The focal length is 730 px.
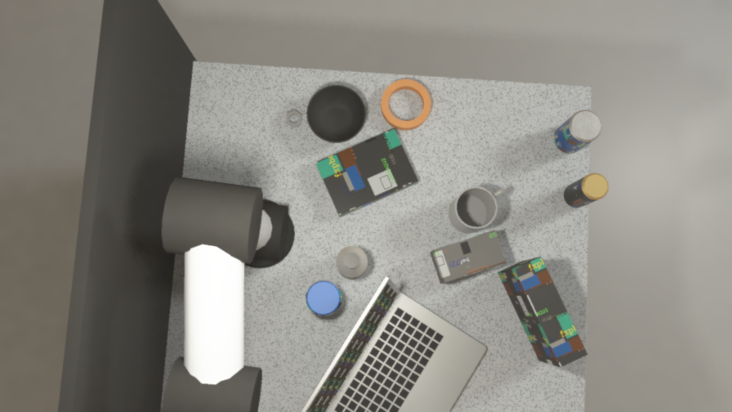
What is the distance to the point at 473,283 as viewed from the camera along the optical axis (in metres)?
1.535

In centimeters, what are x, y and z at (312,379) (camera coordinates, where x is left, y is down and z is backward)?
(11.0, 35.6, -150.4)

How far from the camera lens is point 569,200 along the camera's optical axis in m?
1.528

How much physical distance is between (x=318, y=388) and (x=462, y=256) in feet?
1.290

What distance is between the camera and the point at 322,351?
1.511m

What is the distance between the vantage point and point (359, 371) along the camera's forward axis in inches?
58.89

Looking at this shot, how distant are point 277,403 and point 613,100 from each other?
1.687 m

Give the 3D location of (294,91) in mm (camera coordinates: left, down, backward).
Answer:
(154, -247, -1582)

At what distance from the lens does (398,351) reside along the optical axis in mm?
1501

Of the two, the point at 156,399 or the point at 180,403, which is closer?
the point at 180,403

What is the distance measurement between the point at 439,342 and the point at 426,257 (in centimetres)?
17.8

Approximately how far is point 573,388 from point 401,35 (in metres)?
1.486

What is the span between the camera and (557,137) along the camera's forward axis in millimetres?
1545

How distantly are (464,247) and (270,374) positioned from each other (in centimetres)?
47.5

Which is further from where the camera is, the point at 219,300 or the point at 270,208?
the point at 270,208

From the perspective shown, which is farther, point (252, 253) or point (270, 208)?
point (270, 208)

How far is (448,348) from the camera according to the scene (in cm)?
150.5

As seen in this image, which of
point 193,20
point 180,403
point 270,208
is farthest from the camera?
point 193,20

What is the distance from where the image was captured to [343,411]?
1485mm

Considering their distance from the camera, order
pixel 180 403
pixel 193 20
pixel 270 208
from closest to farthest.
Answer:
1. pixel 180 403
2. pixel 270 208
3. pixel 193 20

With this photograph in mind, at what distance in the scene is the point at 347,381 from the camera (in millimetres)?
1493

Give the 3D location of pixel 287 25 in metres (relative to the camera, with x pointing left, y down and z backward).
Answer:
(0.275, -0.635, -2.586)

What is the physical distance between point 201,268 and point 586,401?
1.814m
